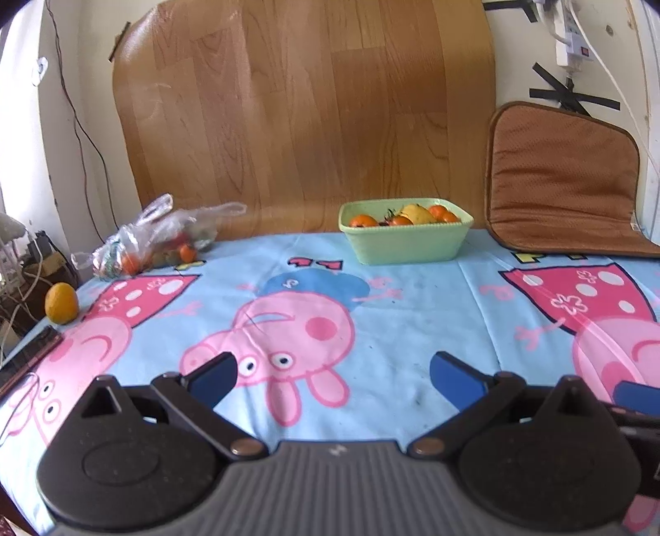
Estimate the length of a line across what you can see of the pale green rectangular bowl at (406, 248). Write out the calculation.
True size: about 15.7 cm
Edges: (344, 234), (471, 227)
Apparent size = sqrt((471 - 344)^2 + (234 - 227)^2) = 127 px
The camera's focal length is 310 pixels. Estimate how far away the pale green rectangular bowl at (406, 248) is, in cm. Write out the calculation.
Depth = focal length * true size / apparent size = 310 * 15.7 / 127 = 38.3 cm
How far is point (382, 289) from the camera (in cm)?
33.0
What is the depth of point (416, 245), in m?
0.360
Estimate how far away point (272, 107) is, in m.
0.468
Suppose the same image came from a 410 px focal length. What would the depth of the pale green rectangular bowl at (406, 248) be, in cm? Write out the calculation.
Depth = focal length * true size / apparent size = 410 * 15.7 / 127 = 50.7 cm
